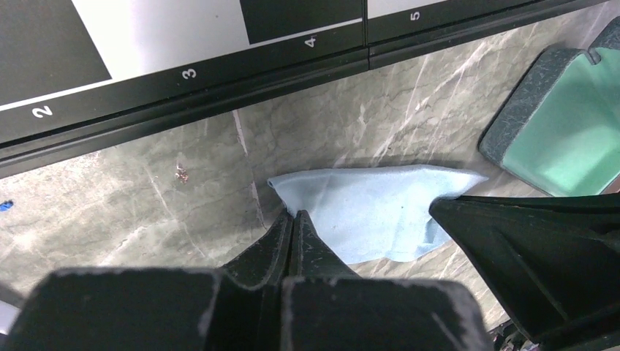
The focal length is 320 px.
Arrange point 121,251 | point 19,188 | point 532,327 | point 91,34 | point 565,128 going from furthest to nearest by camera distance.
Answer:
point 565,128
point 532,327
point 121,251
point 19,188
point 91,34

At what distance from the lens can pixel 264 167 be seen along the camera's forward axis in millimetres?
133

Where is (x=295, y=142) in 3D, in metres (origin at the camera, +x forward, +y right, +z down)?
(0.133, -0.006, -0.015)

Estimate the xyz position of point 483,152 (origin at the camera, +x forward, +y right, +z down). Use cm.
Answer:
(17.7, 9.8, -1.4)

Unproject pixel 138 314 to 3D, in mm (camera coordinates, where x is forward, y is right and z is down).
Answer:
(31, -17, 14)

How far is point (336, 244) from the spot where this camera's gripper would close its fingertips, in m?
0.038

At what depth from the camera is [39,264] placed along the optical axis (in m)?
0.116

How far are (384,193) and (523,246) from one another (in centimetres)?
7.0

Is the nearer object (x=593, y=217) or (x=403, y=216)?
(x=593, y=217)

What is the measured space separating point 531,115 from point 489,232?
6.3 centimetres

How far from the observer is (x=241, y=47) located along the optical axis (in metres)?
0.086

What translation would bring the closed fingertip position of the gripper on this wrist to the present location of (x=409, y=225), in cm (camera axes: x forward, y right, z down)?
(4.1, 6.7, 1.1)

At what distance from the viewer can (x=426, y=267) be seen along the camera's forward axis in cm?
23.5

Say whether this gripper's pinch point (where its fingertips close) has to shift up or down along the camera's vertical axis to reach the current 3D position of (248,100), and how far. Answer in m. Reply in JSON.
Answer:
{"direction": "up", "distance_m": 0.040}

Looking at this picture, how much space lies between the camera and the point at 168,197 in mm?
123

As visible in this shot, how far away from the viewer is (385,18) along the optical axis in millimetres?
98

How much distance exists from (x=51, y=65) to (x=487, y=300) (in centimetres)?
38.2

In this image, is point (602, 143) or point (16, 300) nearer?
point (16, 300)

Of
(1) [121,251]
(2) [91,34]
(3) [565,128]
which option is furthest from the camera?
(3) [565,128]

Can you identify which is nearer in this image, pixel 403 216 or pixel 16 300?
pixel 16 300

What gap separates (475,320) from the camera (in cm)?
3.1

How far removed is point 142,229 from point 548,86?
20.0cm

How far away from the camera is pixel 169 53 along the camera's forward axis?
0.079 m

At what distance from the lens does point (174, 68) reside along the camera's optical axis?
3.22 inches

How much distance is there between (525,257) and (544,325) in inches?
1.24

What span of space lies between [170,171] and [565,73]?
19.0cm

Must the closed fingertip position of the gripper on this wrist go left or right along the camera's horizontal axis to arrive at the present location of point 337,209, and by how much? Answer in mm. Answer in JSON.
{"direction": "right", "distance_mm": 20}
